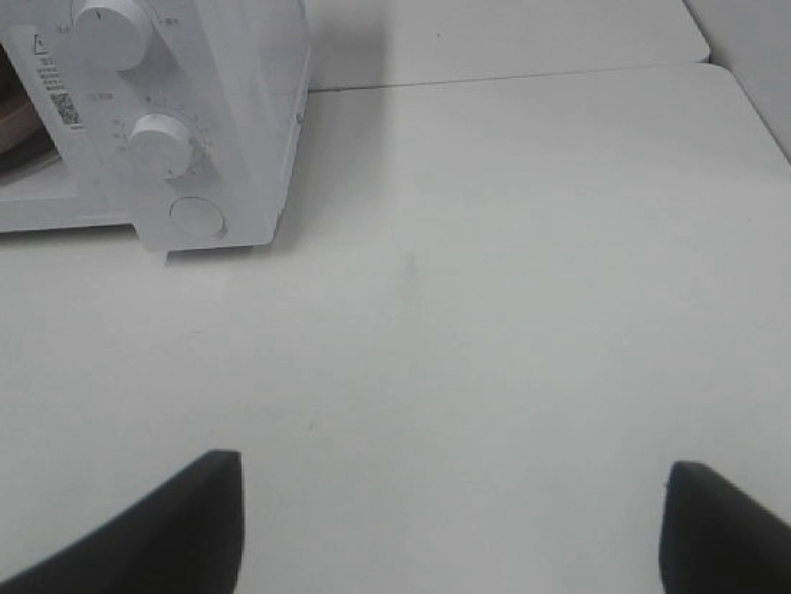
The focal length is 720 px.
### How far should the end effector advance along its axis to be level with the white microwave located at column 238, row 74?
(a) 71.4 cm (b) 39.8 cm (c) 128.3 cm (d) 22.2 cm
(b) 39.8 cm

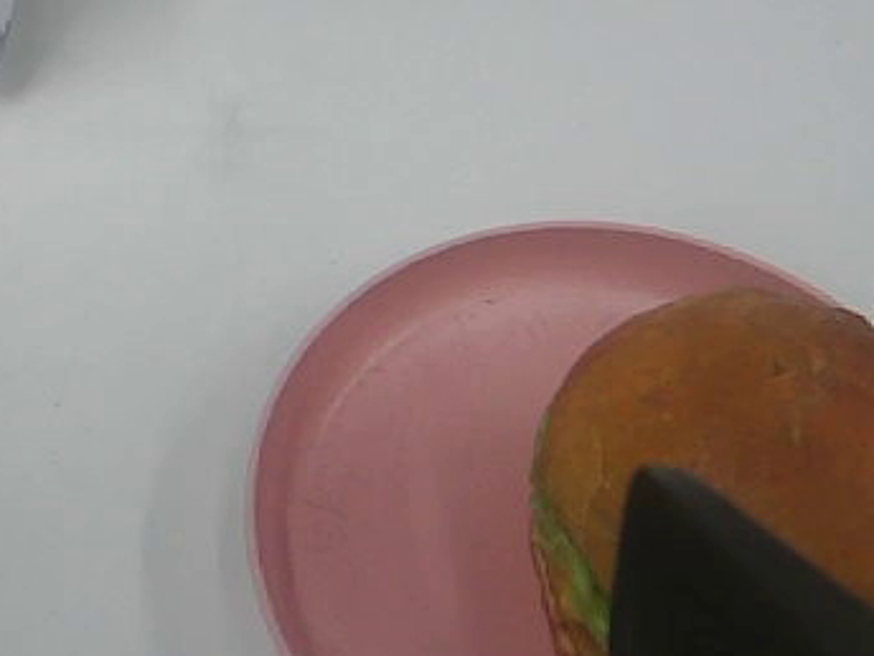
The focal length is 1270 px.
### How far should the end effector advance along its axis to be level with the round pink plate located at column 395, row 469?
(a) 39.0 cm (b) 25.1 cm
(b) 25.1 cm

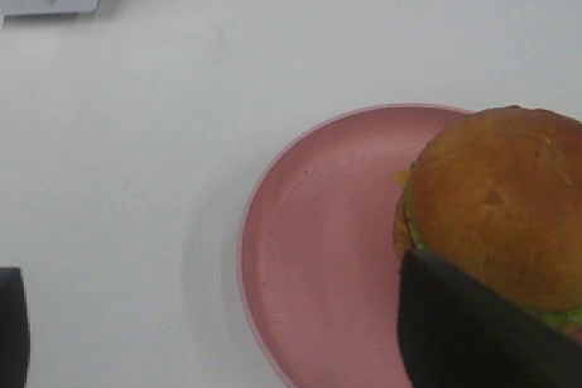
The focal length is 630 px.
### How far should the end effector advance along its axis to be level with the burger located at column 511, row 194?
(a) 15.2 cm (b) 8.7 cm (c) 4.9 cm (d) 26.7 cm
(a) 15.2 cm

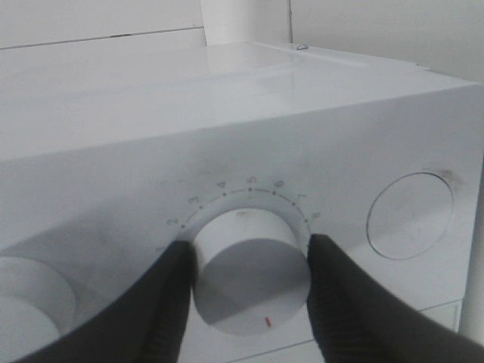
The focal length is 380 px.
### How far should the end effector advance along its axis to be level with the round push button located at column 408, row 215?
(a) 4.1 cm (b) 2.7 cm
(b) 2.7 cm

